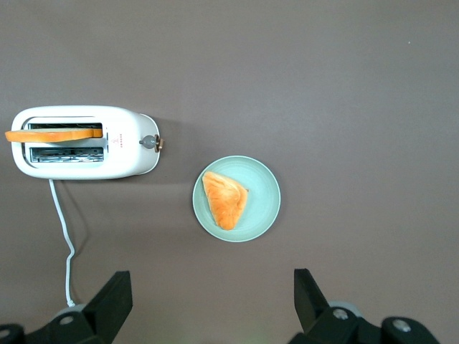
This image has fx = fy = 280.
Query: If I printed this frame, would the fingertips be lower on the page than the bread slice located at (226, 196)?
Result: yes
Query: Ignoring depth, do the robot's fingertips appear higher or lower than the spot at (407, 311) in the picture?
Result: higher
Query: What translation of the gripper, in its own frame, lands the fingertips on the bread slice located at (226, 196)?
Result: left by 5 millimetres; down by 56 millimetres; forward by 443 millimetres
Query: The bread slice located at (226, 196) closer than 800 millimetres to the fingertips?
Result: yes
